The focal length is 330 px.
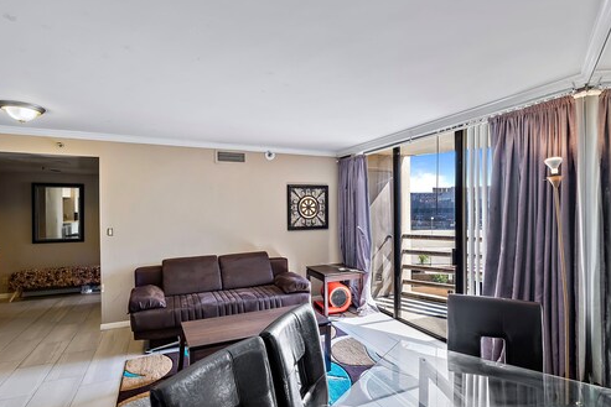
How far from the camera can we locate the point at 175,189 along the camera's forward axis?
4495mm

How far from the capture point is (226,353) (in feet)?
3.77

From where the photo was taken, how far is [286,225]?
5.18 m

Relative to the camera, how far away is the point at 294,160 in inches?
207

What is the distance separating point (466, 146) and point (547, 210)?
1.12 meters

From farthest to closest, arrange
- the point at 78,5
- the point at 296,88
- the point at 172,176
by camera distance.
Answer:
1. the point at 172,176
2. the point at 296,88
3. the point at 78,5

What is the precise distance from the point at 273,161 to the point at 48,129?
2780 mm

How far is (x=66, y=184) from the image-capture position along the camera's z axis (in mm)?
5941

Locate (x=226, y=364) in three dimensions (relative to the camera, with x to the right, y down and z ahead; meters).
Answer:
(-0.27, 0.55, 1.11)

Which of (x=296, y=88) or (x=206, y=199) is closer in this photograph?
(x=296, y=88)

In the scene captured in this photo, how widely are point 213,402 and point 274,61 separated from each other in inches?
73.9

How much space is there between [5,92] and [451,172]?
4.08 meters

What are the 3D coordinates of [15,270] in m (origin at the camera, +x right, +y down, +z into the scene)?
(-4.86, 1.13, 5.51)

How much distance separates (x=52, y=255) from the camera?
5.79 m

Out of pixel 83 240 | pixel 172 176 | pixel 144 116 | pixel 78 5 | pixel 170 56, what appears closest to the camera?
pixel 78 5

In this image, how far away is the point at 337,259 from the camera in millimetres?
5567

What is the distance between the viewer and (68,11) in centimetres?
157

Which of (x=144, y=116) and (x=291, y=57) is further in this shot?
(x=144, y=116)

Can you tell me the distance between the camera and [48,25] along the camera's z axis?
1678 mm

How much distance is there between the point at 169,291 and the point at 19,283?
3245 millimetres

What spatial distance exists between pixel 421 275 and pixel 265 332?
129 inches

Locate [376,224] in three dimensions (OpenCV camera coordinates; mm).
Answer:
(1071, 322, 4933)

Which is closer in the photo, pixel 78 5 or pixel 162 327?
pixel 78 5
